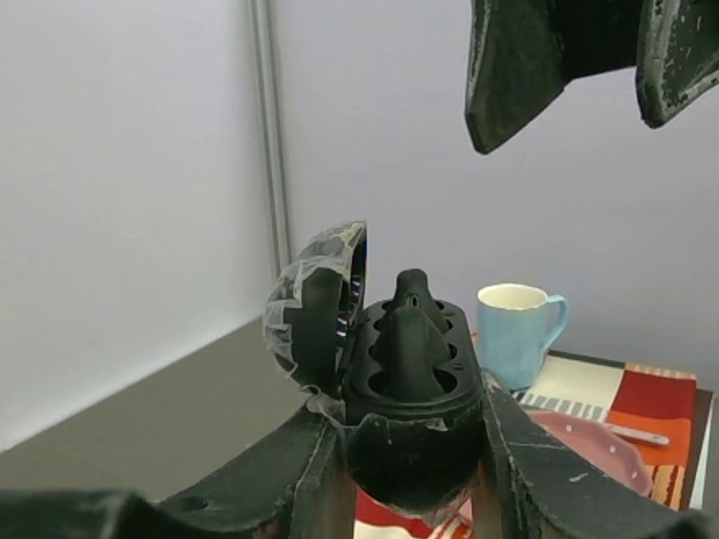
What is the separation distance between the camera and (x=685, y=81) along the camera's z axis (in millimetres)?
157

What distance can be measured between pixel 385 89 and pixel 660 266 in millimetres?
438

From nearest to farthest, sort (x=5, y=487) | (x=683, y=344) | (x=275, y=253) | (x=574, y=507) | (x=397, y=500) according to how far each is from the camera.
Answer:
(x=574, y=507)
(x=397, y=500)
(x=5, y=487)
(x=683, y=344)
(x=275, y=253)

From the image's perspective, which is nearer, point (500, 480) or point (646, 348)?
point (500, 480)

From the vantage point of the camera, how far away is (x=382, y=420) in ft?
0.342

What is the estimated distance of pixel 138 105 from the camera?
82.5cm

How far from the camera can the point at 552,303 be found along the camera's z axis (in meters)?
0.779

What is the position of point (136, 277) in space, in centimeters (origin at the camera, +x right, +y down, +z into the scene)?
(-28.8, 1.2, 85.5)

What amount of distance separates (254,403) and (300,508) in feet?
2.329

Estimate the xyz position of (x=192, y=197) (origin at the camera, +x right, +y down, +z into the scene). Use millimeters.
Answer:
(-231, -99, 917)

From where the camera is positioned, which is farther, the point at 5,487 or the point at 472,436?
the point at 5,487

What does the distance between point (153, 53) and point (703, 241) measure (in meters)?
0.715

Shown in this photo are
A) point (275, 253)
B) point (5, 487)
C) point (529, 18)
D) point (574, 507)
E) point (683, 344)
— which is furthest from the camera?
point (275, 253)

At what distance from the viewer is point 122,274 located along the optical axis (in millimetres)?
835

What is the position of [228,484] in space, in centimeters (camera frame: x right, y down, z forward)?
(-1.7, 2.8, 8.4)

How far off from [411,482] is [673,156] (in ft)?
2.417

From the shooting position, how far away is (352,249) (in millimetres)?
117

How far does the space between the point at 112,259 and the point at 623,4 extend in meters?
0.730

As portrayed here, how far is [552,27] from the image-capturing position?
0.695 ft

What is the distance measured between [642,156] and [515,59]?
63.0 cm

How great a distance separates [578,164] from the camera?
2.585ft

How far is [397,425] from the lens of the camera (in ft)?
0.336

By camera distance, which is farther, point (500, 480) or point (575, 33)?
point (575, 33)
